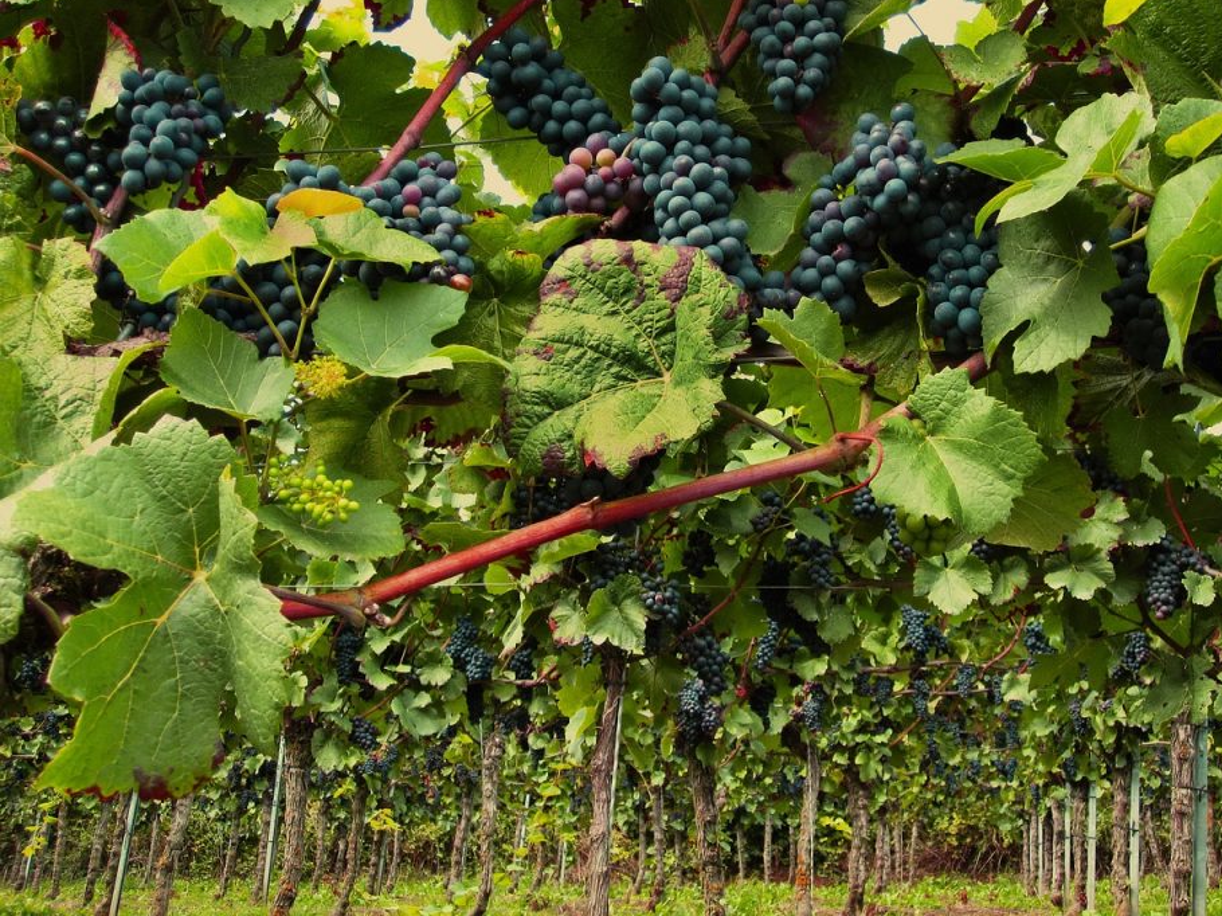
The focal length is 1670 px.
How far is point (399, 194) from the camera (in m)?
1.084
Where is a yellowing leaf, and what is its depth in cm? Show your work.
Location: (320, 203)
Endpoints: (277, 202), (361, 204)
Size in the image = sqrt((361 - 277)^2 + (204 - 202)^2) = 84 px
True size ≈ 5.0 cm
Depth = focal length * true size / size in the image = 1670 * 5.0 / 84 = 99.4 cm
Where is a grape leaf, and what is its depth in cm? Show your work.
Location: (160, 613)
Endpoints: (155, 427), (165, 791)
Size in the image = sqrt((165 - 155)^2 + (791 - 427)^2) = 364 px
True size ≈ 19.8 cm
Depth = focal length * true size / size in the image = 1670 * 19.8 / 364 = 90.8 cm
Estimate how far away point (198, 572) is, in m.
0.930
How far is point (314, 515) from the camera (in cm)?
103.2
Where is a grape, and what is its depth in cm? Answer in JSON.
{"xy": [795, 15], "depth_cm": 109.2}
